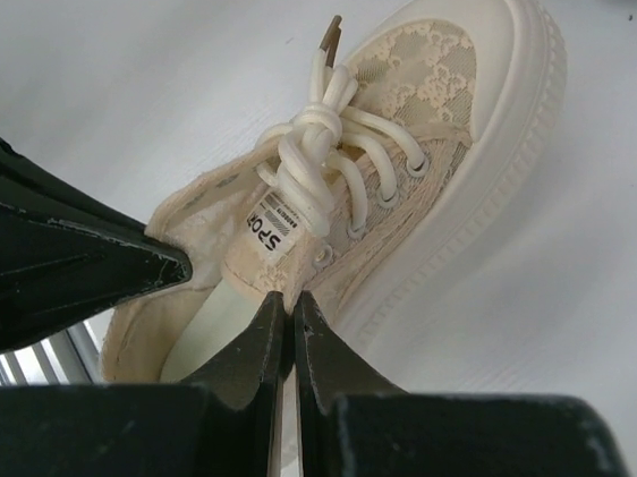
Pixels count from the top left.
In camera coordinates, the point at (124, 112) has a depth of 38 centimetres.
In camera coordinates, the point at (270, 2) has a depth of 35 centimetres.
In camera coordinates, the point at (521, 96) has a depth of 16 centimetres.
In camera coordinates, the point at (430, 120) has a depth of 17 centimetres.
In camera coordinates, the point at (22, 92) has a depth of 41 centimetres.
